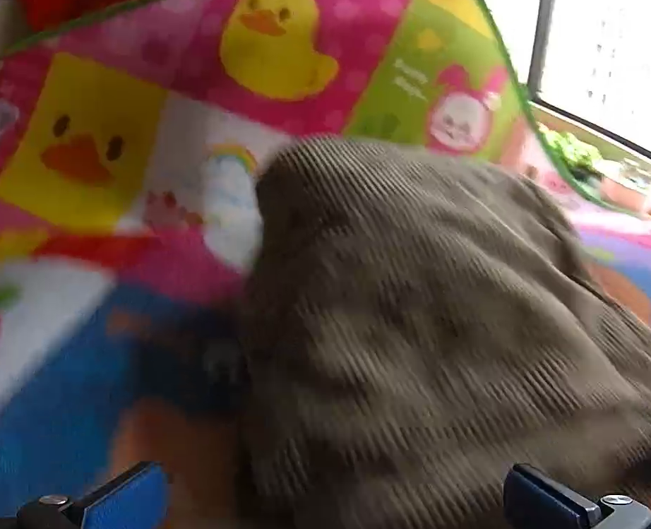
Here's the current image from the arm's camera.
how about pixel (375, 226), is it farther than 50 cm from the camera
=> no
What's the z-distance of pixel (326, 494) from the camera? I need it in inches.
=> ~6.0 in
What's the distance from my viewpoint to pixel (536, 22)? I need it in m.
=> ~2.489 m
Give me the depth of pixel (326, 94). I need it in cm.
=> ~51.9 cm
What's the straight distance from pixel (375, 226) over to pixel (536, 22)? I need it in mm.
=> ~2853 mm
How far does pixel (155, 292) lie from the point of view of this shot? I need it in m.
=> ~0.285 m
